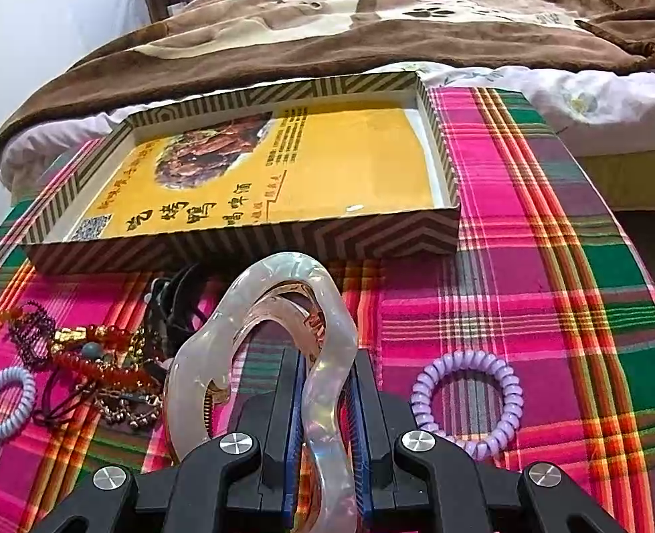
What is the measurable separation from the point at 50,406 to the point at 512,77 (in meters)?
0.681

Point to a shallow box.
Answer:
[251, 239]

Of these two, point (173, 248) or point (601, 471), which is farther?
point (173, 248)

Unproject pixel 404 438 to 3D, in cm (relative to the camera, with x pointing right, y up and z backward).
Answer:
(1.6, -3.6, -7.9)

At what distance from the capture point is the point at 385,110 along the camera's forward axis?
1.246ft

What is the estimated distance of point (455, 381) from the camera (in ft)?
0.587

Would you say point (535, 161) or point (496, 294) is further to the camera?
point (535, 161)

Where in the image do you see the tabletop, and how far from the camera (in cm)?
[579,319], 18.9 cm

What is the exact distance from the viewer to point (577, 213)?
244mm

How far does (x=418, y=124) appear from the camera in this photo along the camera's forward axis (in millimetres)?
353

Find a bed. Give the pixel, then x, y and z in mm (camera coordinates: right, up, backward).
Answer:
(391, 31), at (140, 503, -776)

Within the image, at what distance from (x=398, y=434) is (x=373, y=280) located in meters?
0.152

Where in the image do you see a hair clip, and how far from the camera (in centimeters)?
[257,379], 19.6 centimeters

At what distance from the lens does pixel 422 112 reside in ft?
1.158

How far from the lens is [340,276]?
237 mm

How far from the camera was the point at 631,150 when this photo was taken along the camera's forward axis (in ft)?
1.766

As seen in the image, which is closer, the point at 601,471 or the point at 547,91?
the point at 601,471

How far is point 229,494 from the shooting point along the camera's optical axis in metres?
0.069

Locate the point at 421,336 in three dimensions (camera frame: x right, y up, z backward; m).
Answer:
(0.047, -0.035, -0.200)

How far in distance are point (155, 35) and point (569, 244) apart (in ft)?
3.673

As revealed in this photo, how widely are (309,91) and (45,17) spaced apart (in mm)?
1782
